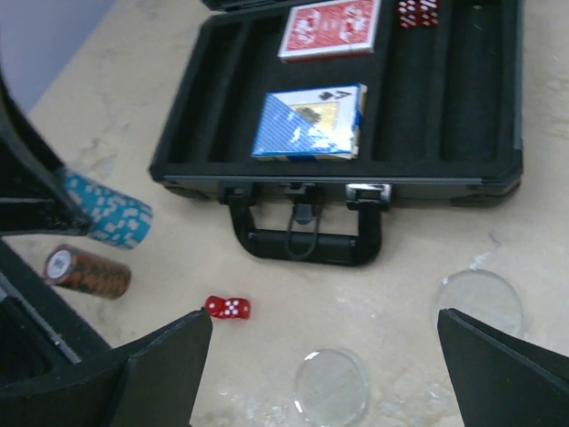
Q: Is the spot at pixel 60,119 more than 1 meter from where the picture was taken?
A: No.
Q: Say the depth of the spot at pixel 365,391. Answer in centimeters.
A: 29.3
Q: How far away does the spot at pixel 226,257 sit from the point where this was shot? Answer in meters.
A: 0.395
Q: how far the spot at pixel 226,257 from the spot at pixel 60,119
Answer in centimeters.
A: 38.7
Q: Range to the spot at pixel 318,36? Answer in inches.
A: 14.5
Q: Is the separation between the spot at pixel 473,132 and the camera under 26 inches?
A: Yes.
